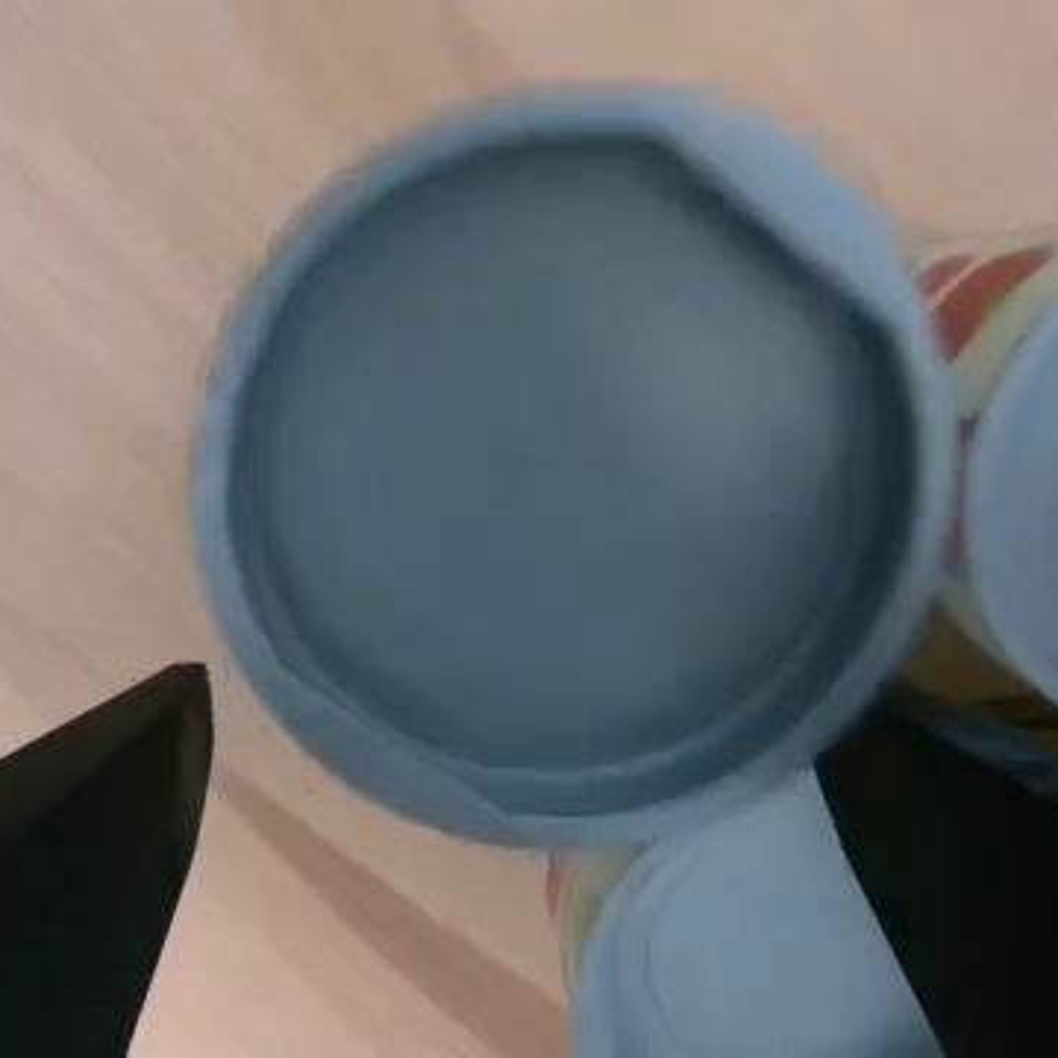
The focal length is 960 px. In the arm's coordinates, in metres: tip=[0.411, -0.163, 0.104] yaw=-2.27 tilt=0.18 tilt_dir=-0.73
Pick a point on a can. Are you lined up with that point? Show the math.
Can: at (574, 483)
Spot straight below the gripper: (526, 698)
Offset right in the image: about 0.003 m
Offset up in the image: about 0.026 m
Image right, in the arm's axes = (cos(yaw), sin(yaw)) = (cos(-2.27), sin(-2.27)) = (-0.644, -0.765)
Image up, in the arm's axes = (-sin(yaw), cos(yaw)) = (0.765, -0.644)
Move = offset right * image right + offset up * image up = 0.003 * (-0.644, -0.765) + 0.026 * (0.765, -0.644) = (0.018, -0.019) m
Goal = tip + move = (0.411, -0.163) + (0.018, -0.019) = (0.429, -0.182) m
Distance to move = sqrt(0.018^2 + (-0.019)^2) = 0.026 m
Lined up (within 0.02 m)? 0.026 >= 0.02, so no
